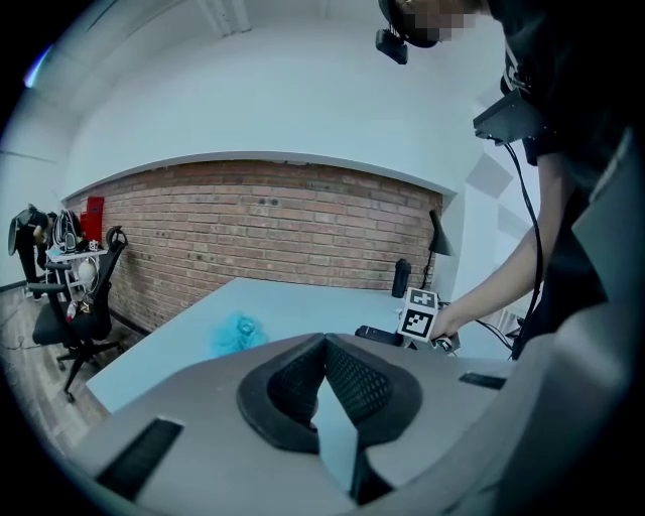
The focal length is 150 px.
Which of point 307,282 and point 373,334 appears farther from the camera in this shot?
point 307,282

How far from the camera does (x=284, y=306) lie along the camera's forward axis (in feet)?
1.857

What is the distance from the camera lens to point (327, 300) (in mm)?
665

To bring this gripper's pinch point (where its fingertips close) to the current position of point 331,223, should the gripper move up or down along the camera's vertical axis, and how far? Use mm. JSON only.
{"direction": "up", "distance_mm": 226}

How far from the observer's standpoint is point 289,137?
0.615 metres

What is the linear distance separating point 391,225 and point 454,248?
422mm

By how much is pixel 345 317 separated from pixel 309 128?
2.832 feet

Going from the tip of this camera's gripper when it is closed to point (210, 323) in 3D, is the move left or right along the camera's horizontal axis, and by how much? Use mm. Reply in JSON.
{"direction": "left", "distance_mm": 342}

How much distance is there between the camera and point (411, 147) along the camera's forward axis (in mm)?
654

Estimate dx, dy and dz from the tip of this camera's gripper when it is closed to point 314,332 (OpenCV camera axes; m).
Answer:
(-0.026, 0.182, 0.323)

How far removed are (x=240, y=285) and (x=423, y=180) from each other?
1.122 m

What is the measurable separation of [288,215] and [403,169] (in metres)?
0.654

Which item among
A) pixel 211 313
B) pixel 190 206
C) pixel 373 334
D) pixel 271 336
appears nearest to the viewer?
pixel 373 334

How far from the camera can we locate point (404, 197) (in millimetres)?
825

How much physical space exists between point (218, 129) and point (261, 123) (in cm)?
24.7

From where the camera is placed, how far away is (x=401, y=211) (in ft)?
2.743

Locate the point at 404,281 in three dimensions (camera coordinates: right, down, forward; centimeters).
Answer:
(44.9, 14.5, 75.2)

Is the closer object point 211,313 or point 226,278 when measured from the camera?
point 211,313

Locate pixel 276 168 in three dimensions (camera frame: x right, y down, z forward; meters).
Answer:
(-0.245, -0.476, 0.760)

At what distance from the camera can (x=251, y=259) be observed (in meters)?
0.816

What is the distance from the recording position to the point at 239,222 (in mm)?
785

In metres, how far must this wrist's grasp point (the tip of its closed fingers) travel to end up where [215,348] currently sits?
0.328

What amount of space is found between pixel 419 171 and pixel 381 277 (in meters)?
0.642

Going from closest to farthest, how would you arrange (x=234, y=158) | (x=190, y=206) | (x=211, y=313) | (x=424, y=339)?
(x=424, y=339), (x=211, y=313), (x=234, y=158), (x=190, y=206)

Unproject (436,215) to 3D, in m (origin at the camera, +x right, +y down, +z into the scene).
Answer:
(0.665, -0.228, 0.737)

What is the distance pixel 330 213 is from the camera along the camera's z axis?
0.812 m

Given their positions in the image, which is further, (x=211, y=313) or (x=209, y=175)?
(x=209, y=175)
